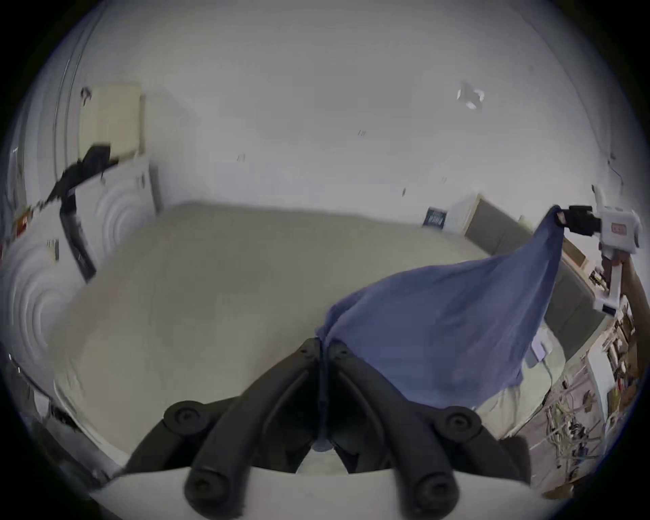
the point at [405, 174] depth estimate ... 997 mm.
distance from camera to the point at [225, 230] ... 737 mm.
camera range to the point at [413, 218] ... 1170 mm.
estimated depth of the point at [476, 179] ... 1004 mm.
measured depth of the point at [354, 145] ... 894 mm.
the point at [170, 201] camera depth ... 951 mm.
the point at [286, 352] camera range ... 374 mm.
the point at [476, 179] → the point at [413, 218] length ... 594 mm.
